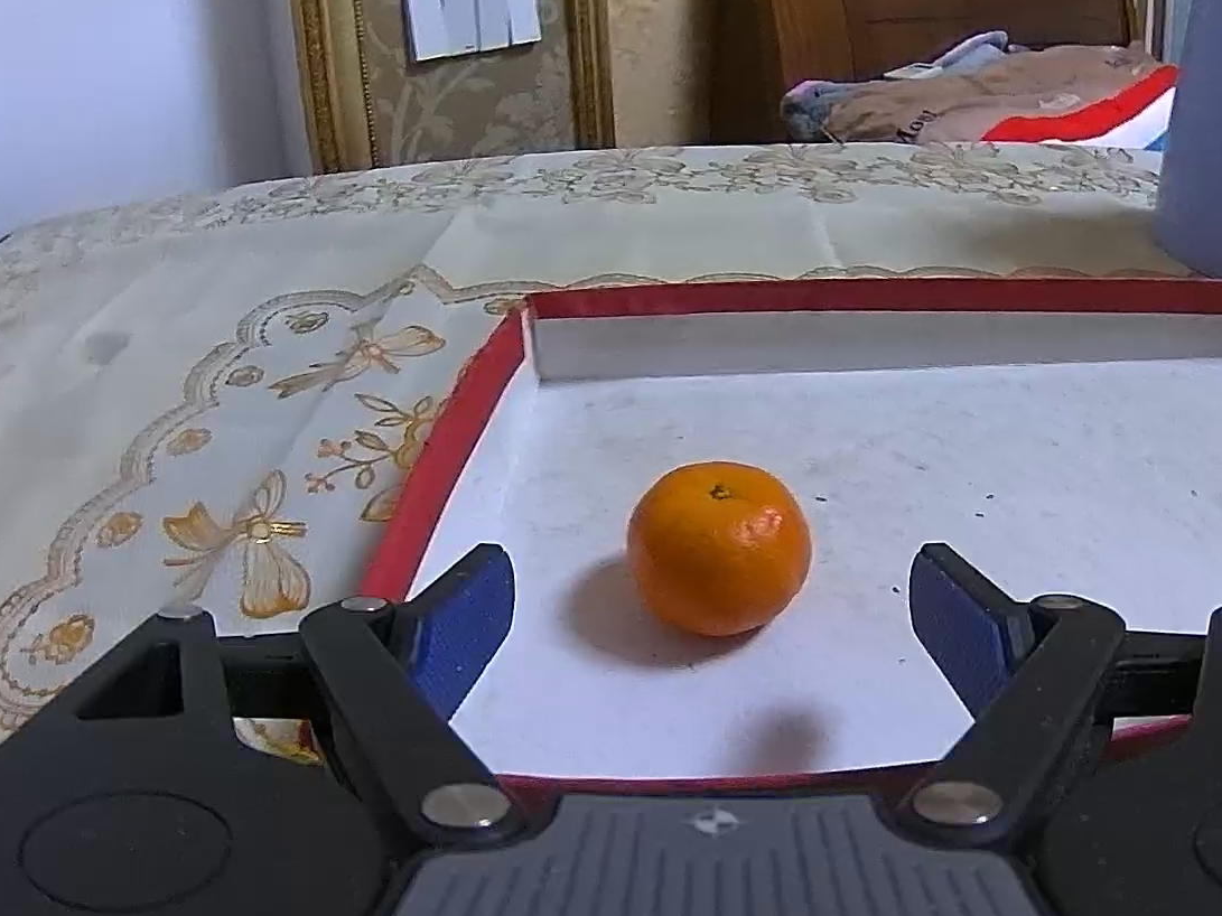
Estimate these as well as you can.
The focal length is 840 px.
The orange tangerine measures 4 cm across.
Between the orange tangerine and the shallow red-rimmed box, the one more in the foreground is the orange tangerine.
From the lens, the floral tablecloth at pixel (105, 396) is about 30 cm away.
